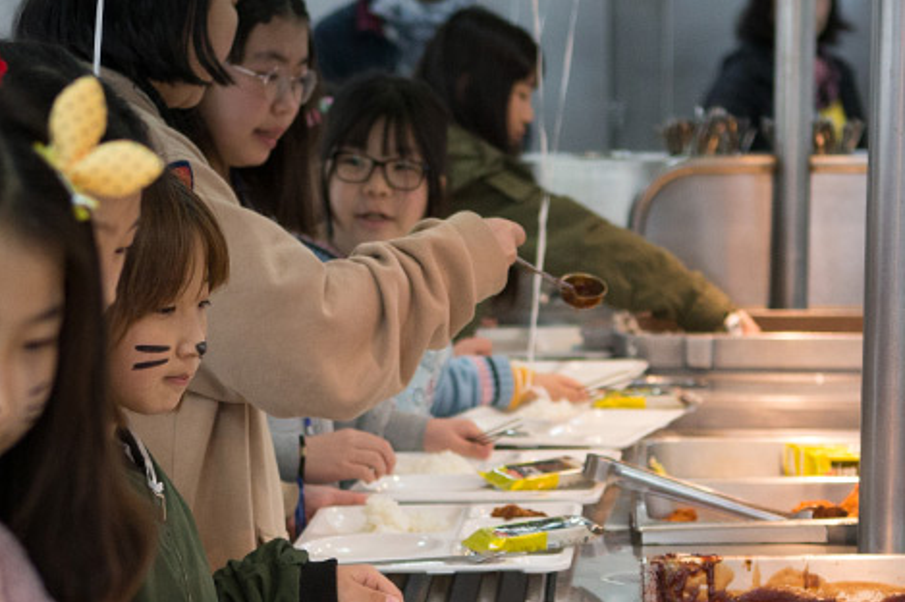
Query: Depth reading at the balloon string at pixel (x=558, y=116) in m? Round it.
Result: 3.7
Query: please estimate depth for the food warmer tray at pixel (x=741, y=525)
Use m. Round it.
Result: 2.3
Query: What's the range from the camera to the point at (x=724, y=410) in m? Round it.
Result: 3.2
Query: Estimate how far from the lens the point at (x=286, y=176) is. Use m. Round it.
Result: 2.7
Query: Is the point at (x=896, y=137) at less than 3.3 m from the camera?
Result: Yes
